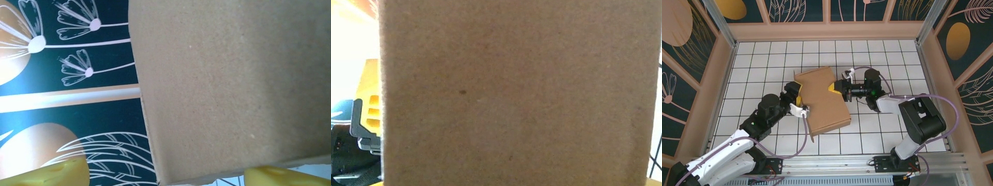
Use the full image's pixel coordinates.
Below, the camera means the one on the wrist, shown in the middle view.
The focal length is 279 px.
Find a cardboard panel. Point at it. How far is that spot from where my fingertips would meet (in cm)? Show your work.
Where the fingertips would meet: at (514, 179), depth ≈ 9.3 cm
Cardboard panel: at (522, 74), depth ≈ 5.3 cm
Forward = object depth - fingertip depth = 5.3 - 9.3 = -4.0 cm
Right of the fingertips ≈ 0.1 cm
Down from the fingertips ≈ -3.5 cm
Total distance = √(forward² + right² + down²) = √((-4.0)² + 0.1² + (-3.5)²) = 5.3 cm
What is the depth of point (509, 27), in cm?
5.2
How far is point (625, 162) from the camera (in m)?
0.058
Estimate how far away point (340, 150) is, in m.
0.281
